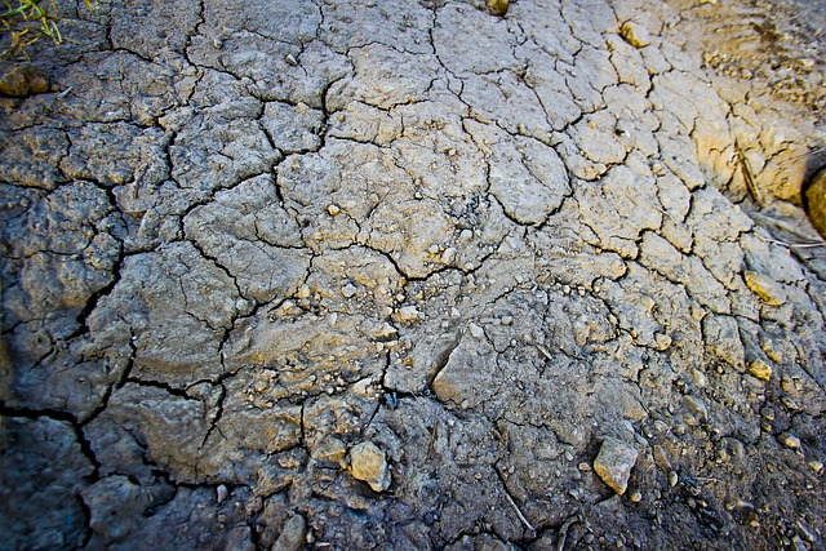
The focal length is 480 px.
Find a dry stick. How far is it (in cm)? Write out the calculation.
Location: (747, 174)
Opposite edges: (736, 142), (759, 205)
Size in the image = sqrt((759 - 736)^2 + (205 - 142)^2) = 67 px
Physical size: about 10.0 cm
Depth = focal length * physical size / size in the image = 480 * 10.0 / 67 = 71.6 cm
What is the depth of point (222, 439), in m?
0.412
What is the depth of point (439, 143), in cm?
57.8
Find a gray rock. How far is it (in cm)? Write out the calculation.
Location: (614, 463)
Opposite edges: (613, 439), (618, 493)
Size in the image = sqrt((618 - 613)^2 + (493 - 439)^2) = 54 px
Physical size: about 4.9 cm
Depth = focal length * physical size / size in the image = 480 * 4.9 / 54 = 43.6 cm
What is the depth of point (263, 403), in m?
0.428
